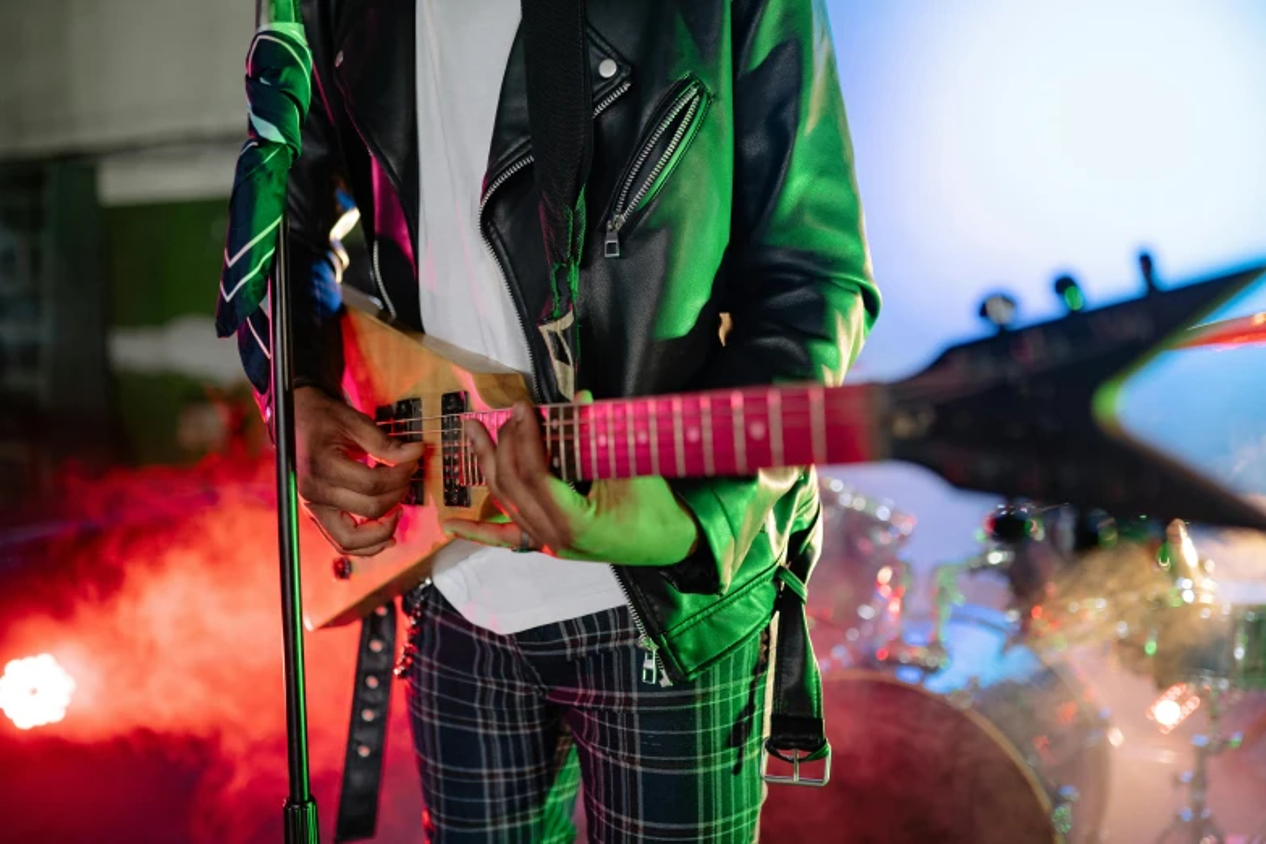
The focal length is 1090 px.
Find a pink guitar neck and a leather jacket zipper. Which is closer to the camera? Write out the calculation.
Pink guitar neck: at (702, 434), depth ≈ 87.5 cm
Leather jacket zipper: at (518, 165), depth ≈ 110.8 cm
Compare the depths: 87.5 < 110.8
Closer: pink guitar neck
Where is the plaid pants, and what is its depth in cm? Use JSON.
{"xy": [576, 733], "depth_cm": 111.7}
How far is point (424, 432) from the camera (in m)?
1.158
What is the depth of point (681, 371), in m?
1.062
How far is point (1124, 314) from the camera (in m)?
0.694
